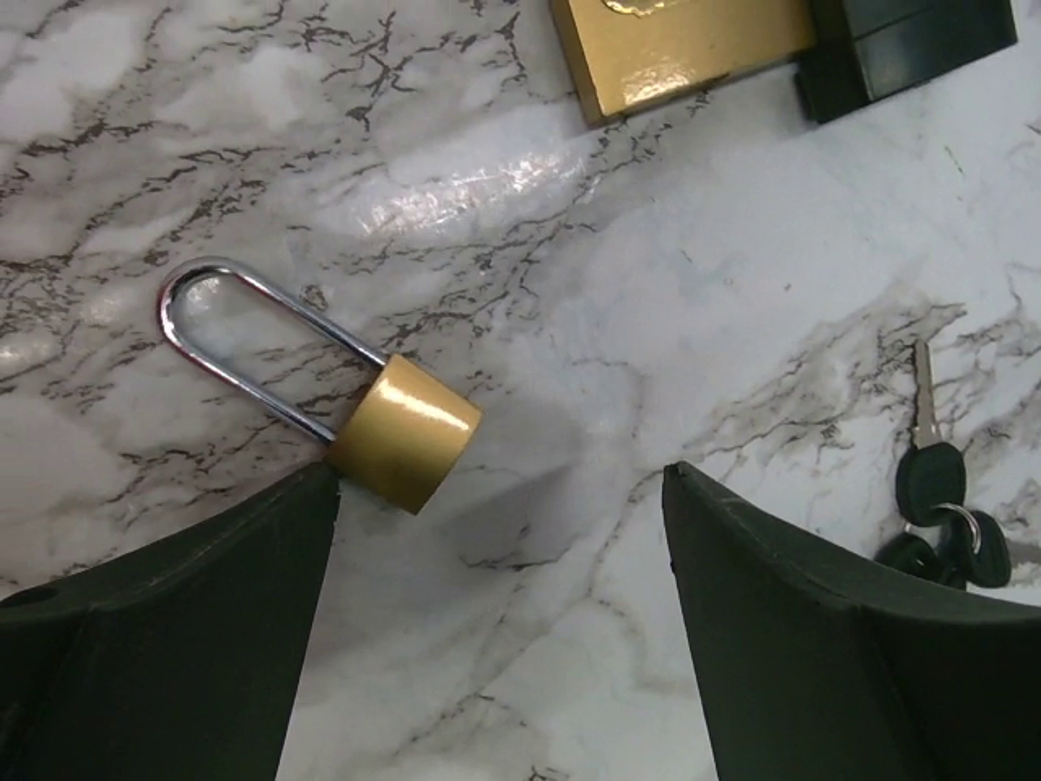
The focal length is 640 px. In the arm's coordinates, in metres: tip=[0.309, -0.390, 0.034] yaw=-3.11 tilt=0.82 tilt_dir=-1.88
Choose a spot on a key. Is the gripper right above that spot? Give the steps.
Key: at (931, 472)
Going straight down, the gripper lands at: (478, 463)
Error right in the image ≈ 0.156 m
Error up in the image ≈ -0.014 m
Image right, in the arm's axes = (cos(yaw), sin(yaw)) = (cos(-3.11), sin(-3.11)) = (-1.000, -0.032)
Image up, in the arm's axes = (-sin(yaw), cos(yaw)) = (0.032, -1.000)
Move = error right × image right + error up × image up = 0.156 × (-1.000, -0.032) + (-0.014) × (0.032, -1.000) = (-0.156, 0.009) m
Goal = tip + move = (0.309, -0.390) + (-0.156, 0.009) = (0.153, -0.381) m
Length of the move = √((-0.156)² + 0.009²) = 0.156 m
Lined up (within 0.02 m)? 0.156 ≥ 0.02, so no
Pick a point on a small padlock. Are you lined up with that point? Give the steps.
Small padlock: at (410, 430)
Going straight down, the gripper lands at: (478, 463)
Error right in the image ≈ -0.020 m
Error up in the image ≈ 0.013 m
Image right, in the arm's axes = (cos(yaw), sin(yaw)) = (cos(-3.11), sin(-3.11)) = (-1.000, -0.032)
Image up, in the arm's axes = (-sin(yaw), cos(yaw)) = (0.032, -1.000)
Move = error right × image right + error up × image up = -0.020 × (-1.000, -0.032) + 0.013 × (0.032, -1.000) = (0.020, -0.012) m
Goal = tip + move = (0.309, -0.390) + (0.020, -0.012) = (0.329, -0.402) m
Length of the move = √(0.020² + (-0.012)²) = 0.023 m
Lined up (within 0.02 m)? 0.023 ≥ 0.02, so no
